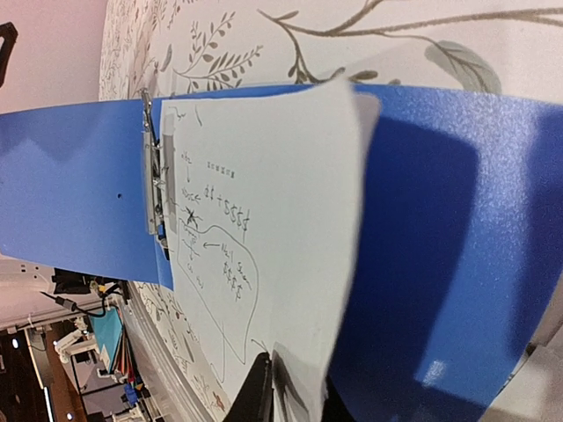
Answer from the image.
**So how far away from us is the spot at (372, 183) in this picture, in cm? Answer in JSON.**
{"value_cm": 7.7}

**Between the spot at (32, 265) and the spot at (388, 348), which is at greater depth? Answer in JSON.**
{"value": "spot at (32, 265)"}

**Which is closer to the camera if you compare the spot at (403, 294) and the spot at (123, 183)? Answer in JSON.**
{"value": "spot at (403, 294)"}

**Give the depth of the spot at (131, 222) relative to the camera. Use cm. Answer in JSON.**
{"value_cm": 22.9}

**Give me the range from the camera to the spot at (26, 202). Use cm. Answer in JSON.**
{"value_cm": 21.2}

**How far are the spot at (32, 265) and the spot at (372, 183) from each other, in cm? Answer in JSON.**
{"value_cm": 60.9}

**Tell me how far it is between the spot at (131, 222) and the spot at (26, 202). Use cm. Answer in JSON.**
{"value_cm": 11.8}

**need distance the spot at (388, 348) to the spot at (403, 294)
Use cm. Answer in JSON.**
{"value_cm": 1.9}

